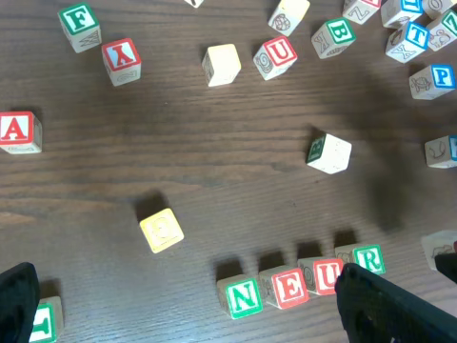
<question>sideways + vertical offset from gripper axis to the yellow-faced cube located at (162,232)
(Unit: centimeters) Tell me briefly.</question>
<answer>Move the gripper 1.9 cm left and 9.4 cm down.</answer>
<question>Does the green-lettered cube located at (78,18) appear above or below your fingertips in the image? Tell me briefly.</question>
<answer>The green-lettered cube located at (78,18) appears above the fingertips in the image.</answer>
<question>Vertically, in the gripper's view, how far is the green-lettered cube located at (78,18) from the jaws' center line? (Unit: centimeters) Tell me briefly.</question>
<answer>Just 7.4 cm up.</answer>
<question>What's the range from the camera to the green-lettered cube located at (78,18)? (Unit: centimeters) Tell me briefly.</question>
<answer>Around 29.5 cm.</answer>
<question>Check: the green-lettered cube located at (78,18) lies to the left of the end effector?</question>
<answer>yep</answer>
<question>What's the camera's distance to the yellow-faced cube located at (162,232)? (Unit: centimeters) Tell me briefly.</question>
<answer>That's 27.0 cm.</answer>
